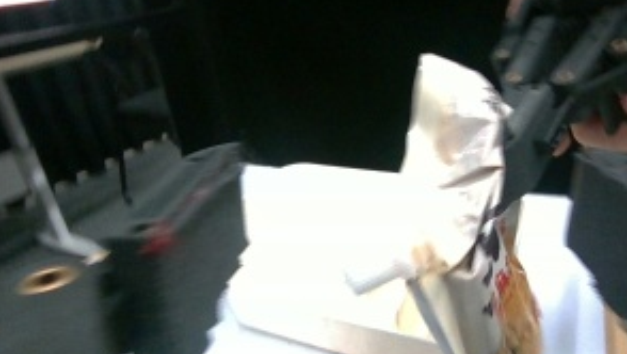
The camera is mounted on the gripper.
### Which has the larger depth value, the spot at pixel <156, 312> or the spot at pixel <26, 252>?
the spot at pixel <26, 252>

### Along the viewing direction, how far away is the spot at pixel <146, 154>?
274 cm

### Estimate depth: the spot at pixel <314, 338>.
35 cm

